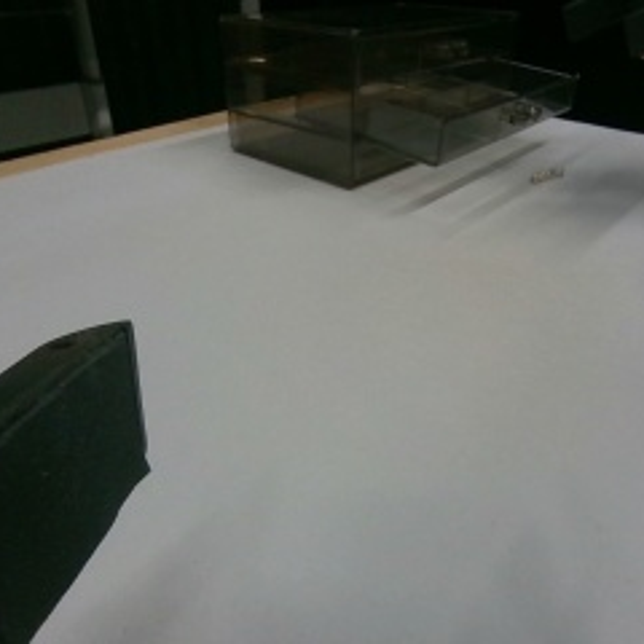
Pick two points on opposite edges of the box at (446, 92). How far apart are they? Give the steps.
Real size: about 28.4 cm
Edge pixels: (229, 103), (575, 86)
Size in pixels = sqrt((575 - 229)^2 + (103 - 86)^2) = 346 px
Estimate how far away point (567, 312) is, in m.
0.294
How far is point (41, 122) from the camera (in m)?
2.298
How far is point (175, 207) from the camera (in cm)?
38.6
